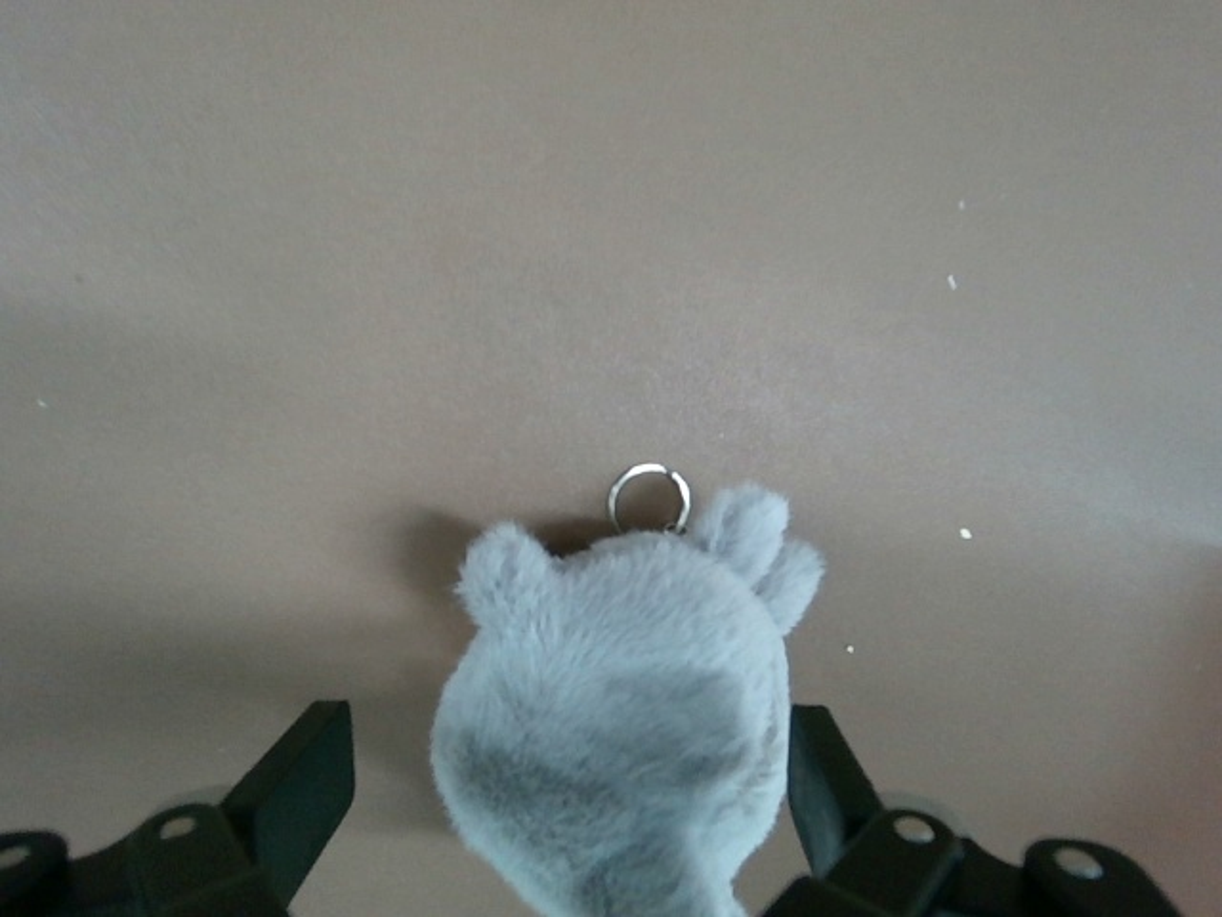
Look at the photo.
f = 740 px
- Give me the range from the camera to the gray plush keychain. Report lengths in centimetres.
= 15.1
